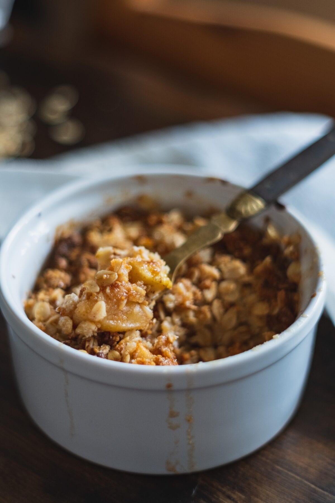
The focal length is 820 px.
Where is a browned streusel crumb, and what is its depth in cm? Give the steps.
Pixel: (187, 311)
Opposite edges: (32, 291), (298, 286)
Size in pixels = sqrt((298 - 32)^2 + (291 - 286)^2) = 266 px
Real size ≈ 8.0 cm
Distance from the camera = focal length * real size / size in pixels = 820 * 8.0 / 266 = 24.7 cm
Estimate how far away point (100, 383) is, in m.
0.209
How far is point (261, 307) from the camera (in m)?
0.249
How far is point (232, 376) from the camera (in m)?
0.208
